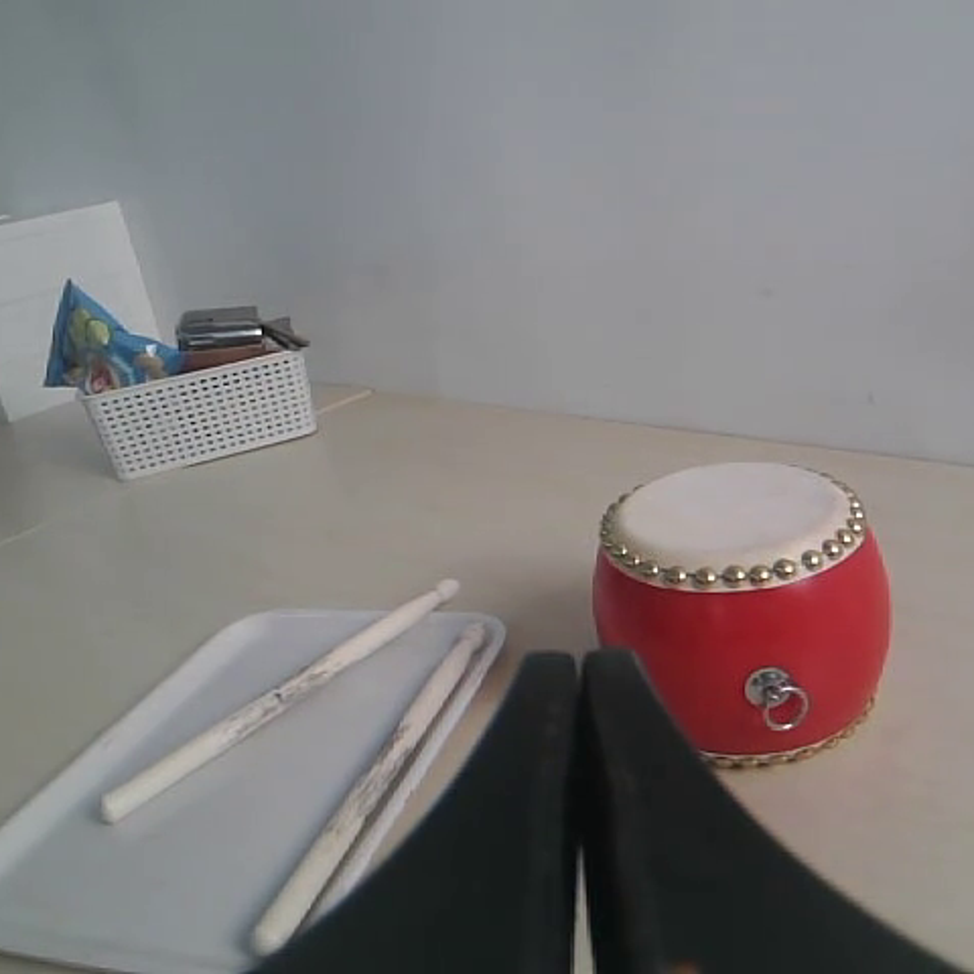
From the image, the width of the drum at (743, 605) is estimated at 0.132 meters.
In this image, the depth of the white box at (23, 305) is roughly 1.320 meters.
